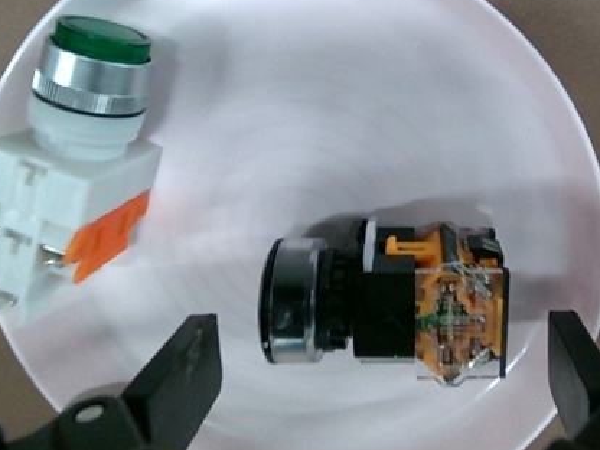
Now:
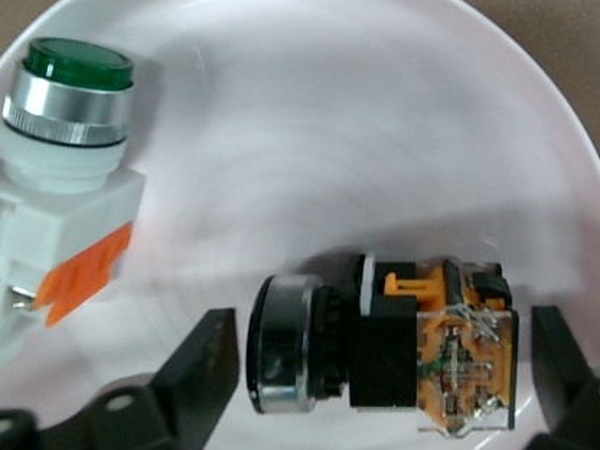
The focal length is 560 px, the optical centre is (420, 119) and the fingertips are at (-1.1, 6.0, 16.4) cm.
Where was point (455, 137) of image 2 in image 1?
[452, 111]
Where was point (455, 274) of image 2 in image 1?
[451, 238]
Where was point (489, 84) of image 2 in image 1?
[484, 60]
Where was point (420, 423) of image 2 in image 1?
[419, 372]
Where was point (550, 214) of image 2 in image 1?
[540, 183]
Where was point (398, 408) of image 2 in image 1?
[399, 359]
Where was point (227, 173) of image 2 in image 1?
[238, 145]
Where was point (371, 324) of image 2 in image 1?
[373, 280]
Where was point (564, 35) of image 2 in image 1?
[554, 14]
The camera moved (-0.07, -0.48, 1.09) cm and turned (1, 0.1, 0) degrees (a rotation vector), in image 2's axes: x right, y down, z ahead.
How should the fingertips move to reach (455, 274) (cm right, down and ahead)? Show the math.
In image 1: (451, 238)
Lens distortion: small
Corrected for the turn = (451, 238) rotated by (-1, -0.1, 0) degrees = (450, 248)
Disparity in y = 248 - 274 = -26 px
Pixels from centre = 248 - 119 = 129 px
Depth = (focal length * move down - pixels from centre * move ahead) / disparity = (560 * (-0.48) - 129 * 1.09) / (-26) = (-268.8 - 140.61) / (-26) = -409.41 / (-26) = 15.7 cm
Right of the camera = (x - centre x) * depth / focal length = (455 - 420) * 15.7 / 560 = 1.0 cm
Down from the camera = (y - centre y) * depth / focal length = (274 - 119) * 15.7 / 560 = 4.3 cm
From the fingertips = (right, down, depth) - fingertips = (1.0, 4.3, 15.7) - (-1.1, 6.0, 16.4) = (2.1, -1.7, -0.7) cm
Is that point where the fingertips would close? maybe
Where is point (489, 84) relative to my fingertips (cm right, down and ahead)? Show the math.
In image 1: (484, 60)
Lens distortion: small
Corrected for the turn = (484, 60) rotated by (-1, -0.1, 0) degrees = (483, 70)
Disparity in y = 70 - 84 = -14 px
Pixels from centre = 70 - 119 = -49 px
Depth = (focal length * move down - pixels from centre * move ahead) / disparity = (560 * (-0.48) - (-49) * 1.09) / (-14) = (-268.8 - (-53.41)) / (-14) = -215.39 / (-14) = 15.4 cm
Right of the camera = (x - centre x) * depth / focal length = (489 - 420) * 15.4 / 560 = 1.9 cm
Down from the camera = (y - centre y) * depth / focal length = (84 - 119) * 15.4 / 560 = -1.0 cm
From the fingertips = (right, down, depth) - fingertips = (1.9, -1.0, 15.4) - (-1.1, 6.0, 16.4) = (3.0, -7.0, -1.0) cm
Is that point where the fingertips would close? no
